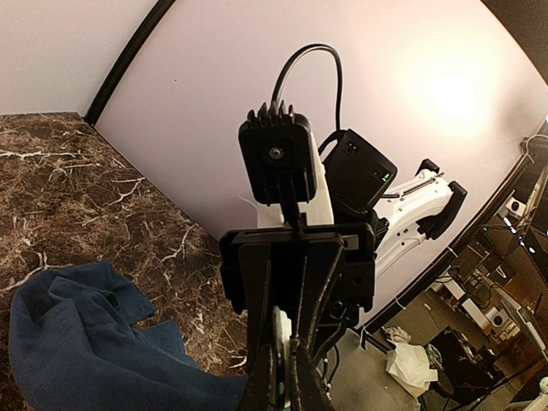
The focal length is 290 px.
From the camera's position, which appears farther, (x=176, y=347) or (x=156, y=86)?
(x=156, y=86)

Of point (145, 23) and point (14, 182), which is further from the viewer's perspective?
point (145, 23)

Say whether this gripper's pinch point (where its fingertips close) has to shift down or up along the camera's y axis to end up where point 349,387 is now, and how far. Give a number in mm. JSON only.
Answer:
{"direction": "down", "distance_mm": 350}

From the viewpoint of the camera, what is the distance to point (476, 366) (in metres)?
2.556

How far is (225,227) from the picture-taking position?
2.465 ft

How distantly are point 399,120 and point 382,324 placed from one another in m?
0.566

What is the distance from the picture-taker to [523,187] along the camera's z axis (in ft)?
1.893

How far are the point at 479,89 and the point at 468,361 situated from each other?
3.599 metres

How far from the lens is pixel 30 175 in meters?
0.395

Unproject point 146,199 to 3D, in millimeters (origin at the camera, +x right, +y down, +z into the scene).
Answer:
(-274, -9, 617)

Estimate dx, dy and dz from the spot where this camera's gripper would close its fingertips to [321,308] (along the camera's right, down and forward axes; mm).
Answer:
(22, -4, 41)

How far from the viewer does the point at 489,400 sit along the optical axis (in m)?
2.449

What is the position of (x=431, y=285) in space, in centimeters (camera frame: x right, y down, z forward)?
(43.8, 22.2, 69.7)

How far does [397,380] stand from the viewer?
2.234ft

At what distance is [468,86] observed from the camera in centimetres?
55.8

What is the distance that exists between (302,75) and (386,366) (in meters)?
0.820

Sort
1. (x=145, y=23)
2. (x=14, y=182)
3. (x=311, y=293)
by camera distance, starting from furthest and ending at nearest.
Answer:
(x=145, y=23), (x=14, y=182), (x=311, y=293)

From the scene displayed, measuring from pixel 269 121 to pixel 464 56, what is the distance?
2.277 feet

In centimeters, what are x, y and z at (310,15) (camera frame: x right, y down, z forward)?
(9.4, -43.6, 58.3)

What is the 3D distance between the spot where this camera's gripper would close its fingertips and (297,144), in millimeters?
99

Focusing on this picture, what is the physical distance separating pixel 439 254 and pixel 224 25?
80.1 centimetres

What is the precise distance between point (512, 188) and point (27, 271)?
1013 millimetres

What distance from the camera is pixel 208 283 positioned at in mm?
547

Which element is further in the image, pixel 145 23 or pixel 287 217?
pixel 145 23

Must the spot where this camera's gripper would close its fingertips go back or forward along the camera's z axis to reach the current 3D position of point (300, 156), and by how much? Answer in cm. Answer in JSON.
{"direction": "forward", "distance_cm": 5.6}

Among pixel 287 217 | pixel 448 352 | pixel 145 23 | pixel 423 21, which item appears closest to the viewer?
pixel 287 217

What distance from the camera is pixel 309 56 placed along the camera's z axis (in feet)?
2.004
